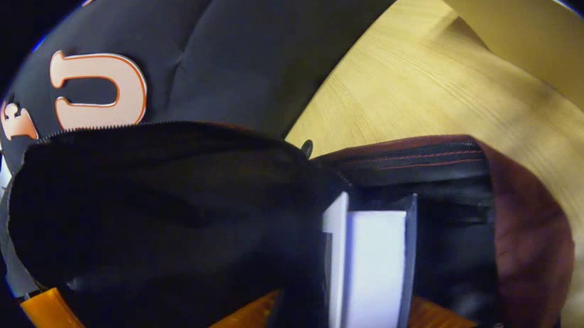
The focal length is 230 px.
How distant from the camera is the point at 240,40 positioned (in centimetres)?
37.0

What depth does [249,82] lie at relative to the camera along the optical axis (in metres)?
0.461

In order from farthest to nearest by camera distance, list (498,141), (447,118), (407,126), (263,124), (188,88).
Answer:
(263,124) → (188,88) → (407,126) → (447,118) → (498,141)

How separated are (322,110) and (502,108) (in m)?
0.367

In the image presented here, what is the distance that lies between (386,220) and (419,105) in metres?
0.240

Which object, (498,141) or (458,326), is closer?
(458,326)

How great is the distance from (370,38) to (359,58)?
2.52 inches

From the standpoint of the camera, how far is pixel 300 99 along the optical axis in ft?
1.770

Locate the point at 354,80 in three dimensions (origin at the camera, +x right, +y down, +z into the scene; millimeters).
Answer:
(113, -186, 403)

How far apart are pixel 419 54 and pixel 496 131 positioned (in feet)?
0.619

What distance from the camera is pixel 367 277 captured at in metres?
0.074

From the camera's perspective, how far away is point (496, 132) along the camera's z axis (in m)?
0.154

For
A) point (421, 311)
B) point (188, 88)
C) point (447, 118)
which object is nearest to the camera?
point (421, 311)

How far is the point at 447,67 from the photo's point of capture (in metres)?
0.219

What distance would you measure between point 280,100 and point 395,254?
0.501 metres

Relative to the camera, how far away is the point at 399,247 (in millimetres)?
77

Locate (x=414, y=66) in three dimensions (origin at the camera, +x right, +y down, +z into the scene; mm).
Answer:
(169, -170, 272)

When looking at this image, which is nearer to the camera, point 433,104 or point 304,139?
point 433,104

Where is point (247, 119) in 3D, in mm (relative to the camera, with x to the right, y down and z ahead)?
(-111, -127, 553)

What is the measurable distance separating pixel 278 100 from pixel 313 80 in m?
0.097

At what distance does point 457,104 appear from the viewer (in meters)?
0.202

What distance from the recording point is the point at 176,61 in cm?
36.9

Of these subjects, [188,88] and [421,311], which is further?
[188,88]
